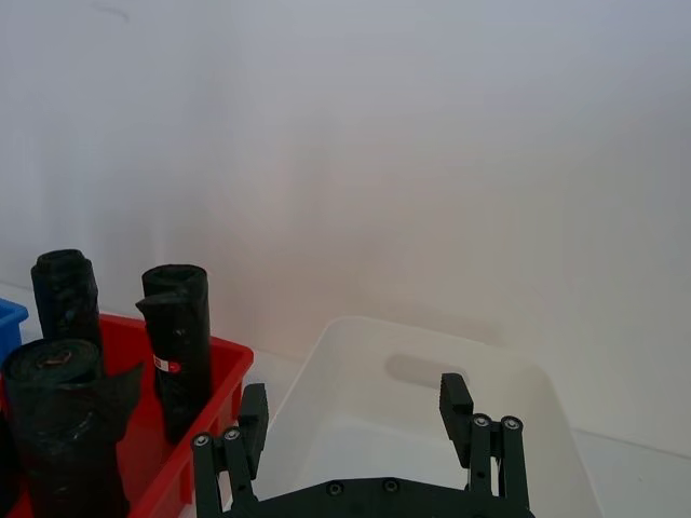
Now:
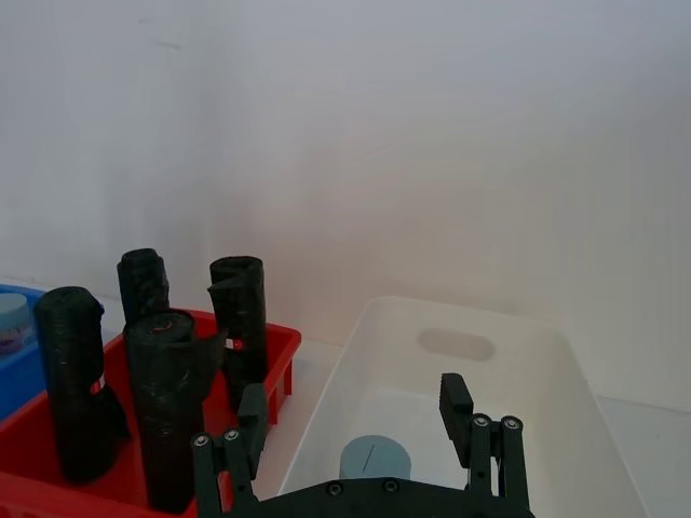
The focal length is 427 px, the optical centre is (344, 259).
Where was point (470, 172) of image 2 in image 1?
[453, 180]
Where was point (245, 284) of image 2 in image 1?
[184, 299]
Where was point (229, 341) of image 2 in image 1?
[164, 363]
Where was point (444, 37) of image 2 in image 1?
[432, 23]
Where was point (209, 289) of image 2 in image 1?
[139, 304]
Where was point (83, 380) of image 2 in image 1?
out of view
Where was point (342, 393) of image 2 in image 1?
[290, 433]
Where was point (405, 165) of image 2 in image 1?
[381, 168]
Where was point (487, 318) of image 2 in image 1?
[463, 347]
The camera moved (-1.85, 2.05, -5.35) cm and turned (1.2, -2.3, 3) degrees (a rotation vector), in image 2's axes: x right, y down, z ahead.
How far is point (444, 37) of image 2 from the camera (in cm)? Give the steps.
Same point in image 1: (432, 23)
Lens distortion: small
With the camera's turn undone = (432, 23) rotated by (-1.2, 2.3, -3) degrees = (437, 28)
Shift in y = 28 - 37 = -9 px, too small to triangulate
Estimated depth ≈ 39.2 cm
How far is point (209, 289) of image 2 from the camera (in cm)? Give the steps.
Same point in image 1: (139, 304)
Lens distortion: small
With the camera's turn undone = (139, 304) rotated by (-1.2, 2.3, -3) degrees = (162, 322)
Shift in x = 162 - 209 = -47 px
Pixels from centre = 162 - 344 = -182 px
Depth = (focal length × move right - pixels from centre × move ahead) / shift = (427 × (-1.85) - (-182) × (-5.35)) / (-47) = (-789.95 - 973.7) / (-47) = -1763.65 / (-47) = 37.5 cm
